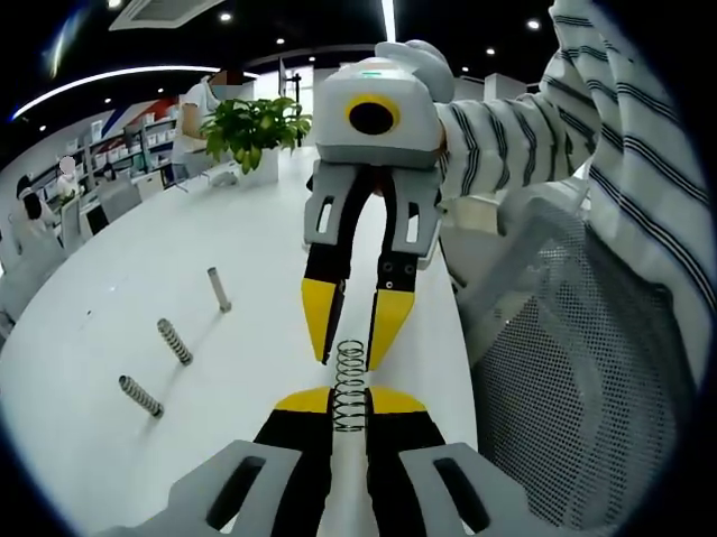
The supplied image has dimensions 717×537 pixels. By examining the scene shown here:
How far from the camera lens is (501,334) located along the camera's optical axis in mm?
218

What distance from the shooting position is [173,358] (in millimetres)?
187

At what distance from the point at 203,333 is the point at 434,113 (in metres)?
0.29

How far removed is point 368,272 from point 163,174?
18.493ft

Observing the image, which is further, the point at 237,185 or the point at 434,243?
the point at 237,185

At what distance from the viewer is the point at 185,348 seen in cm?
18.5

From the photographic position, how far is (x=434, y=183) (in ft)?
0.46

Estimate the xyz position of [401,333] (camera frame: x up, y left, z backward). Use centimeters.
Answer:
(-6.9, -4.6, -24.3)

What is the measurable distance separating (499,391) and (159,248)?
630 mm

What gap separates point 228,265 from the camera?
1.095 feet

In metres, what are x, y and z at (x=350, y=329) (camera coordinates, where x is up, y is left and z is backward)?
(-0.064, 0.008, -0.246)

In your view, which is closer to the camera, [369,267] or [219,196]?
[369,267]

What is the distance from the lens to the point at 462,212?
1243mm

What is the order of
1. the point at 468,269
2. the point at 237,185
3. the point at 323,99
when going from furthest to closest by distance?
the point at 468,269 > the point at 237,185 > the point at 323,99

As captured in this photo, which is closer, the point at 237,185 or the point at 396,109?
the point at 396,109

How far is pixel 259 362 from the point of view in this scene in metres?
0.20

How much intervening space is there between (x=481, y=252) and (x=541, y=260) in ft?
2.79

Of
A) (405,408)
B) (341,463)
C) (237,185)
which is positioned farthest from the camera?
(237,185)

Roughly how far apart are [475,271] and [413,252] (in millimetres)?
814

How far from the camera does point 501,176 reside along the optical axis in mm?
212

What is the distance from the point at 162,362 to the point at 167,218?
0.56 m

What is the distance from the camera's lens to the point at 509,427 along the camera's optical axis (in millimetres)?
146

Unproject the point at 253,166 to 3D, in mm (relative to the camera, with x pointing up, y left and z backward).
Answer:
(324, 328, -642)
